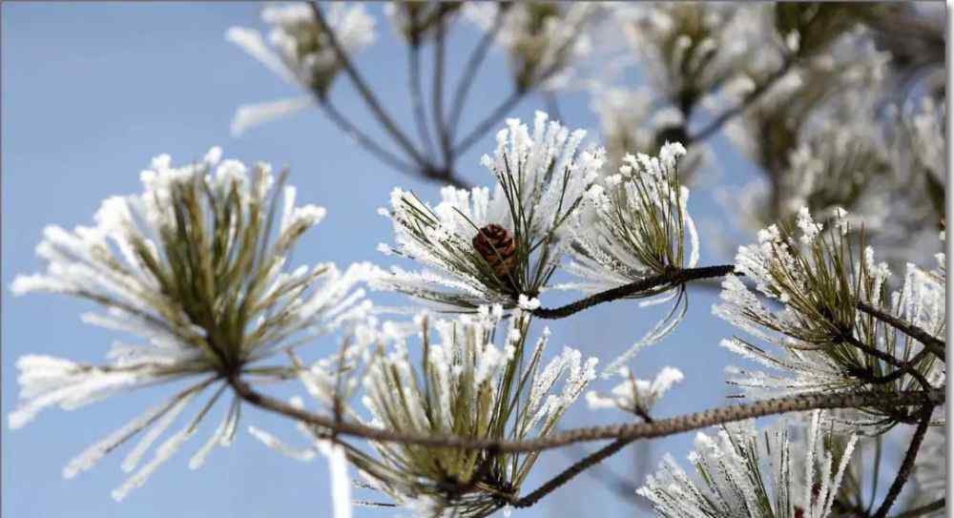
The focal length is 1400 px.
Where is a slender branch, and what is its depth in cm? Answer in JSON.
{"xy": [607, 432], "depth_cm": 67.5}
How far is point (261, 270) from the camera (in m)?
0.67
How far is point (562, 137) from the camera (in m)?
0.78
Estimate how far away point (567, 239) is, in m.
0.80
